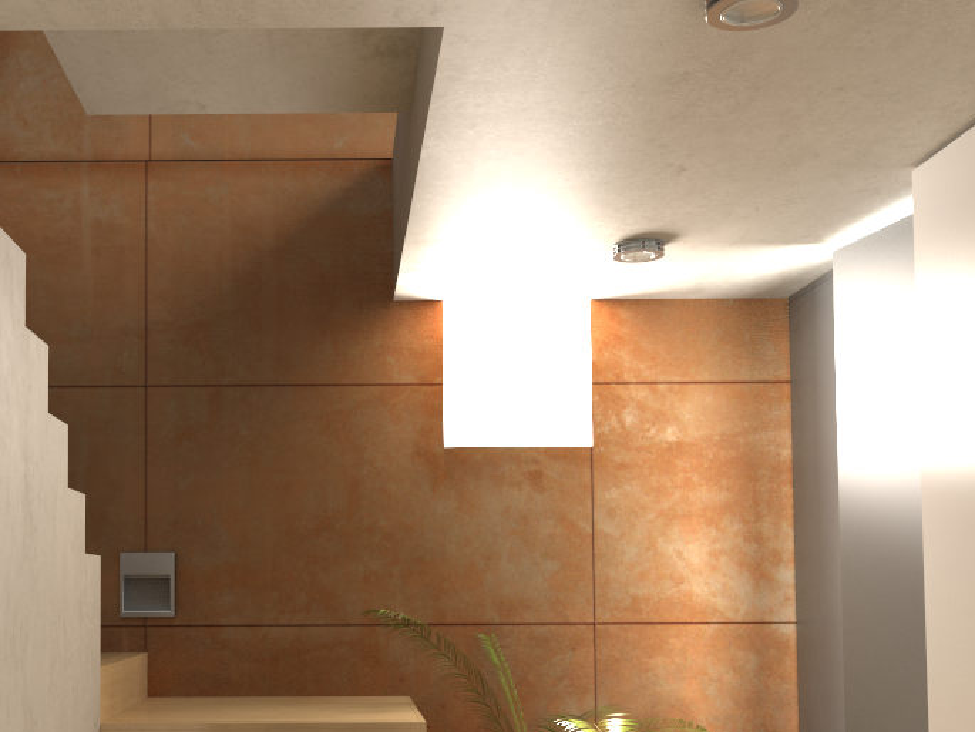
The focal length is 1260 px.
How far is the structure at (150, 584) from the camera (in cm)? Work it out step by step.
Endpoints: (147, 552), (147, 616)
True size ≈ 26.1 cm
Size in the image = 616 - 552 = 64 px
Distance from the camera = focal length × true size / size in the image = 1260 × 26.1 / 64 = 513.8 cm
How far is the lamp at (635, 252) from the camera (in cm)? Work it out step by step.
Endpoints: (613, 251), (664, 249)
True size ≈ 17.3 cm
Size in the image = √((664 - 613)² + (251 - 249)²) = 51 px
Distance from the camera = focal length × true size / size in the image = 1260 × 17.3 / 51 = 427.4 cm
